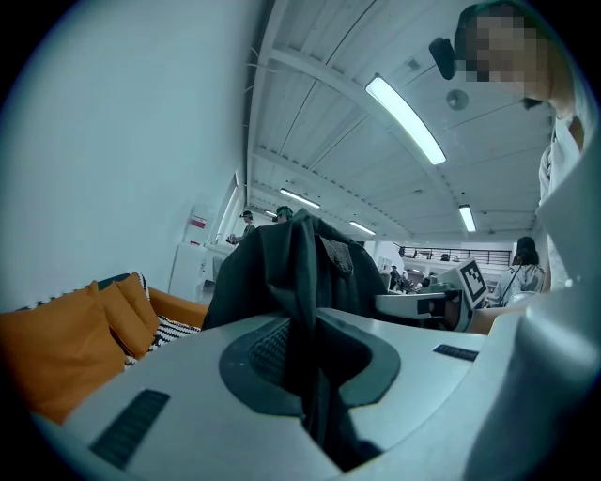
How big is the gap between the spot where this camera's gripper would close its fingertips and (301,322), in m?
0.019

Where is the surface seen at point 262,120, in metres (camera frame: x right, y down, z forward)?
(-0.584, -1.774, 1.705)

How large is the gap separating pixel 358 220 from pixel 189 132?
14.421ft

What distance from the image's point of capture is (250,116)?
146.4cm

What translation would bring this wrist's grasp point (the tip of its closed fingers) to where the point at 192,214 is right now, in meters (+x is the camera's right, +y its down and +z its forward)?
(-1.152, -0.314, 1.142)

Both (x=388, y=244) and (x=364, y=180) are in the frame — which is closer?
(x=364, y=180)

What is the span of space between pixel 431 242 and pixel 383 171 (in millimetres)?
3417

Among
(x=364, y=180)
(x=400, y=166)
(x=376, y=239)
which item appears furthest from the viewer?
(x=376, y=239)

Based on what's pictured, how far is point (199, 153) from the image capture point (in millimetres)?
996

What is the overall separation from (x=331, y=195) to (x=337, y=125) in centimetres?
196.9

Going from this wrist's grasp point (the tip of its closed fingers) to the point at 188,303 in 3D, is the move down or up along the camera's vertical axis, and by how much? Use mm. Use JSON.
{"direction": "down", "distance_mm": 388}

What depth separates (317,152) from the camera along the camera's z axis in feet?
7.091

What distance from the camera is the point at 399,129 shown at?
3.643ft

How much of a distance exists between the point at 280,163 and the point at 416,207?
3.035 metres

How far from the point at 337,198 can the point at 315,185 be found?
0.683 meters

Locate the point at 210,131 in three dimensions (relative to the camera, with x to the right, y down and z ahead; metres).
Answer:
(-0.847, -1.005, 0.995)

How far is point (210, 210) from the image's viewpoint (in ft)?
4.422

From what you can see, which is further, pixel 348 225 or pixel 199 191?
pixel 348 225

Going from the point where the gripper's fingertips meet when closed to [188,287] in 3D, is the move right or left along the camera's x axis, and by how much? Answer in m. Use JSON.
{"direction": "left", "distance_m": 1.193}

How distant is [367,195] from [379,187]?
46.8cm

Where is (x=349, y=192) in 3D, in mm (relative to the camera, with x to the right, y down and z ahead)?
(1112, -1100, 3092)

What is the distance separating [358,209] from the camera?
362.9cm

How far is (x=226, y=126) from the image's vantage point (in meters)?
1.235

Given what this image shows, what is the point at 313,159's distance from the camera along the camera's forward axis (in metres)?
2.363

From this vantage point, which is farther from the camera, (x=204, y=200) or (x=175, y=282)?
(x=204, y=200)

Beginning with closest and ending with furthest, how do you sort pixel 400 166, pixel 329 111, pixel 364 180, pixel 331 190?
1. pixel 329 111
2. pixel 400 166
3. pixel 364 180
4. pixel 331 190

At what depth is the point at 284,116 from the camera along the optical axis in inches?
62.12
